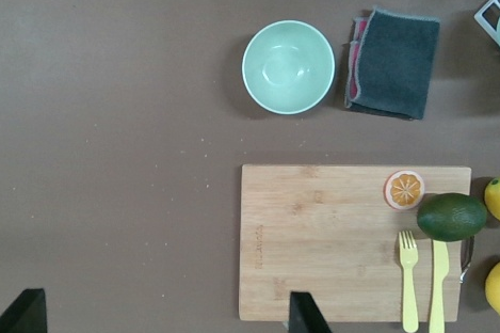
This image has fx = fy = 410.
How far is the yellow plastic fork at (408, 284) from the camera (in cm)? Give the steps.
Real size ≈ 15.6 cm
Edge pixels: (408, 230), (409, 332)
Apparent size = √((409 - 408)² + (332 - 230)²) = 102 px
Distance from the camera = focal length × real size / apparent size = 410 × 15.6 / 102 = 62.7 cm
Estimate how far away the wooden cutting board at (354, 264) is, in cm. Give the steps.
Real size ≈ 23.6 cm
Edge pixels: (354, 320), (355, 165)
Apparent size = √((355 - 354)² + (320 - 165)²) = 155 px
Distance from the camera = focal length × real size / apparent size = 410 × 23.6 / 155 = 62.4 cm
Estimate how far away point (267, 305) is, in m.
0.618
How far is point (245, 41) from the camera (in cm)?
58.3
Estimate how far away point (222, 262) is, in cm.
62.4
